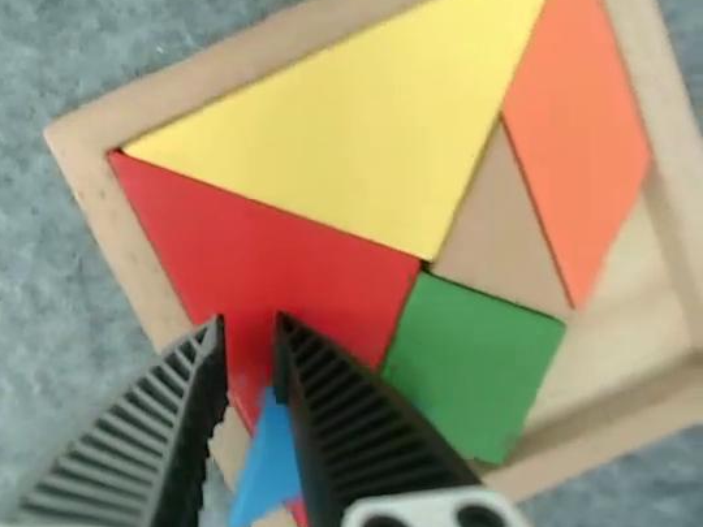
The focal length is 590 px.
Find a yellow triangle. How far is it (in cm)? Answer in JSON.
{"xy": [376, 132], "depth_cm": 11.4}
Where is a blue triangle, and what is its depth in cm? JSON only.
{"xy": [266, 463], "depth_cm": 12.4}
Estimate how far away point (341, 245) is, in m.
0.119
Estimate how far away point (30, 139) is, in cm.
12.1
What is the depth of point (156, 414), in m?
0.094
